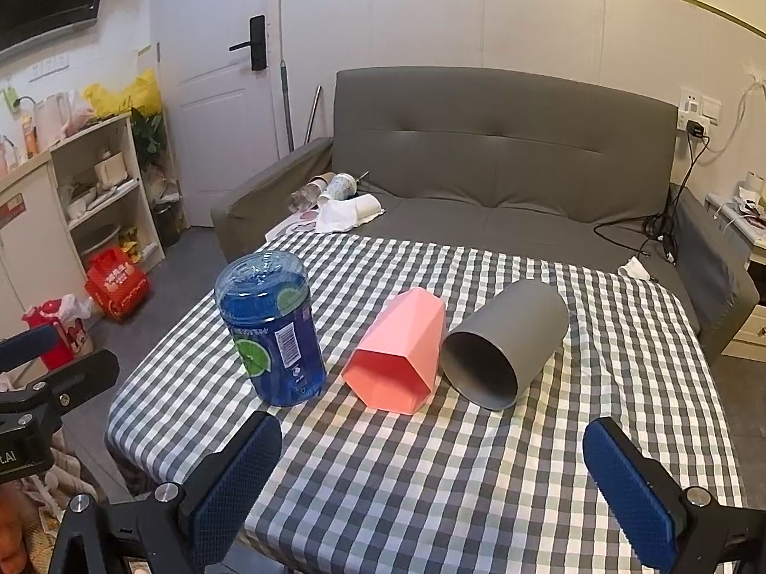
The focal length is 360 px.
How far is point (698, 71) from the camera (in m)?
0.760
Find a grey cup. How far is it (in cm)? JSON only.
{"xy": [485, 369], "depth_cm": 29.6}
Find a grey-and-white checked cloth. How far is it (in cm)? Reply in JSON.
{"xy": [455, 512], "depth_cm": 20.5}
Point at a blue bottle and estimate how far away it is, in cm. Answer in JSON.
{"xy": [262, 291], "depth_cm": 22.0}
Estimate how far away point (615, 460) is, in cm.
8.2
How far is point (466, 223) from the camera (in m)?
0.997
